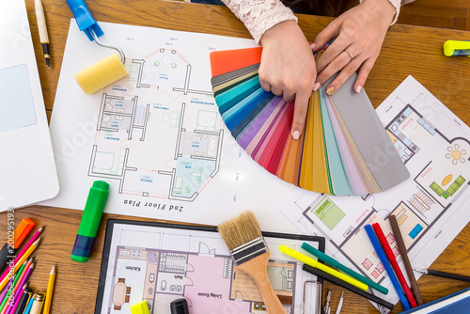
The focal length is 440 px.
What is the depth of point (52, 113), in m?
0.652
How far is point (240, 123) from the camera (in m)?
0.655
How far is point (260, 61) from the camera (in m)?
0.659
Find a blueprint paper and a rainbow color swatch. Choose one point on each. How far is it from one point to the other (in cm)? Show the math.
Blueprint paper: pixel (157, 133), depth ≈ 65.4 cm
Rainbow color swatch: pixel (323, 139), depth ≈ 64.9 cm
Difference in the image plane ≈ 24.6 cm
Depth difference = 65.4 - 64.9 = 0.5 cm
Straight-line distance = sqrt(difference in the image plane^2 + depth difference^2) = sqrt(24.6^2 + 0.5^2) = 24.6 cm
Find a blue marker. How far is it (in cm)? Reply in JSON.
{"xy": [386, 265], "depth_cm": 62.9}
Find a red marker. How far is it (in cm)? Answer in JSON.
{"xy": [394, 263], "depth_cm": 62.9}
